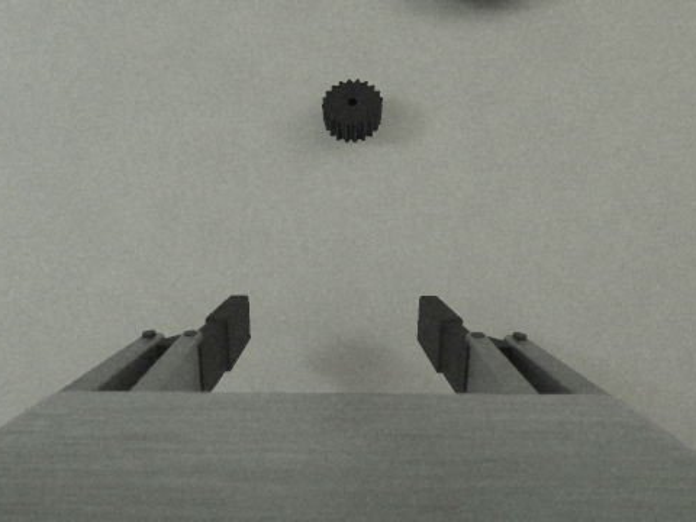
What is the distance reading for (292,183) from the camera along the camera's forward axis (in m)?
0.228

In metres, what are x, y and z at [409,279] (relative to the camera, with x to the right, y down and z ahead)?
(0.038, 0.011, 0.204)

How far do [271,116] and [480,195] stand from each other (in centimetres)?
16.6

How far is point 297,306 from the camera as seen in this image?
19.9cm

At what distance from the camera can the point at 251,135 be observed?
0.798 ft

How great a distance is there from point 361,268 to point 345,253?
1.5 centimetres

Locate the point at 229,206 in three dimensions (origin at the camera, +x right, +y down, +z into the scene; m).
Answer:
(-0.084, -0.038, 0.223)

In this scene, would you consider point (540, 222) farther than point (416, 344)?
Yes

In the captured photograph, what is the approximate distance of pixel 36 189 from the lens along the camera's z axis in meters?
0.231

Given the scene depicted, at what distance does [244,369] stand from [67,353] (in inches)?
4.45

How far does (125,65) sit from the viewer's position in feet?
0.890

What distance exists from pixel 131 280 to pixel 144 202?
0.059 meters

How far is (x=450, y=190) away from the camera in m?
0.224

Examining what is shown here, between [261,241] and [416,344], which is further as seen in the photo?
[261,241]

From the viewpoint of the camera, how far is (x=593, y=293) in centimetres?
19.9

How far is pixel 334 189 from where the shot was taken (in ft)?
0.742

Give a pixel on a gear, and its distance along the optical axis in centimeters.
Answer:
[353,110], 22.7 centimeters

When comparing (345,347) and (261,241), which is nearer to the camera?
(345,347)
